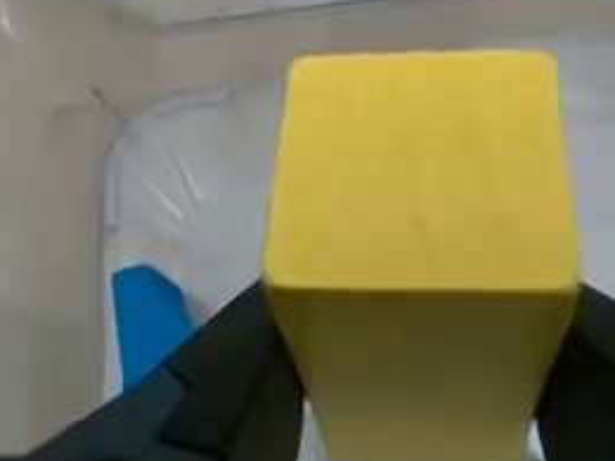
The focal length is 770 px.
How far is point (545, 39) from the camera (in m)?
0.230
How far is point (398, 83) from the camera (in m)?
0.089
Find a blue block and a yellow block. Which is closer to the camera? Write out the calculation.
Blue block: at (150, 327), depth ≈ 17.8 cm
Yellow block: at (419, 251), depth ≈ 7.6 cm
Comparison: 7.6 < 17.8
Closer to the camera: yellow block
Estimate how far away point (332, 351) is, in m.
0.086
